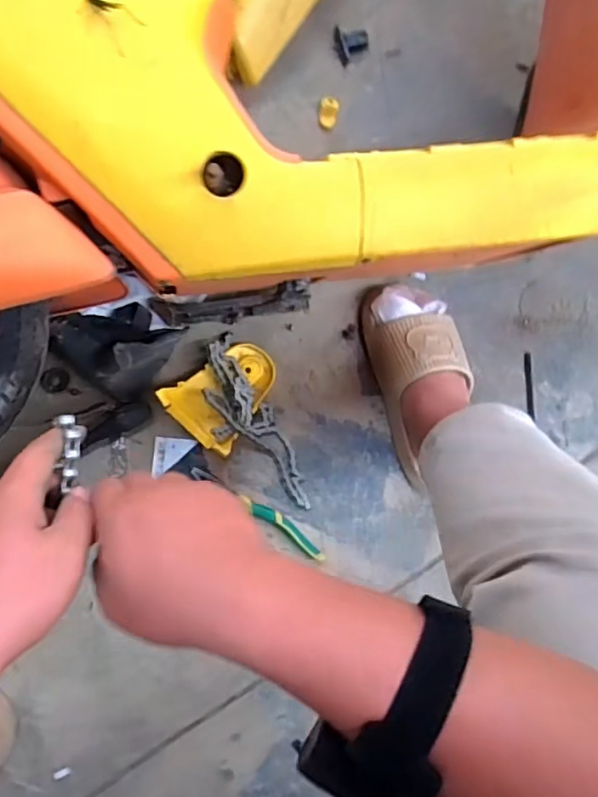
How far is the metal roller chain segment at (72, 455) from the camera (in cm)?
37.5
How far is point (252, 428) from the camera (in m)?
0.752
